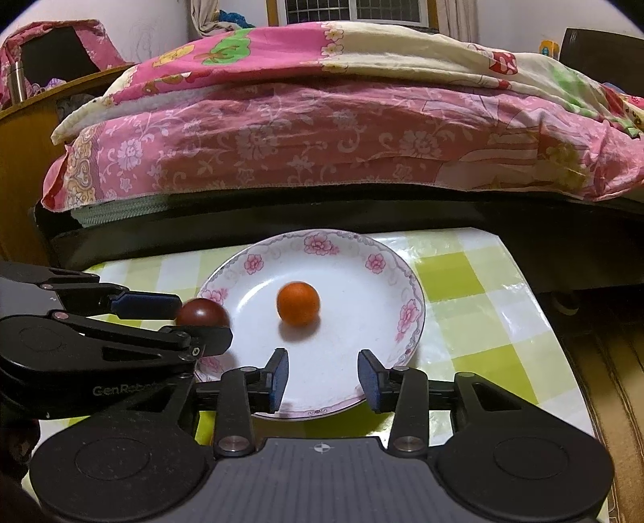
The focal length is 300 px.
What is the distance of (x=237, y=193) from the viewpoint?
0.31 m

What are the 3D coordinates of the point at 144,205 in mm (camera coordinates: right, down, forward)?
(-229, -102, 323)

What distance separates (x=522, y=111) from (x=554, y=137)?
0.05 meters

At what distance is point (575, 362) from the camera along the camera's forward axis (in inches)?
18.08

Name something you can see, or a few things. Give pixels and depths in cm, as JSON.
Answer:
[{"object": "green-and-white tablecloth", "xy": [475, 290], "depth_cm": 24.5}, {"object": "orange", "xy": [299, 304], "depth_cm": 22.4}, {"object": "dark fruit", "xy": [201, 313], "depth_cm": 18.3}]

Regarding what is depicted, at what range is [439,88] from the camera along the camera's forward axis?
0.25 metres

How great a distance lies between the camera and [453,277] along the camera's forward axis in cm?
25.9

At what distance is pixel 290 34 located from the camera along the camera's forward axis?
28.2 cm

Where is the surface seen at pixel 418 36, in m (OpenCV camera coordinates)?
(0.115, -0.301, 0.254)

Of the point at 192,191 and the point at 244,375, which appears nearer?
the point at 244,375

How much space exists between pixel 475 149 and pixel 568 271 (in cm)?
25.8

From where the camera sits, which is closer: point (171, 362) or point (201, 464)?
point (201, 464)

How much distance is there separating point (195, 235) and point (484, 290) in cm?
31.1

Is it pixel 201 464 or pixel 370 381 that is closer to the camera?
pixel 201 464

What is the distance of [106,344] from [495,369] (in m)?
0.23

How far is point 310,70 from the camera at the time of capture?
250 millimetres

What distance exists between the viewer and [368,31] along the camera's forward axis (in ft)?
0.86

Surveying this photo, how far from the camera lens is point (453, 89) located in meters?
0.25
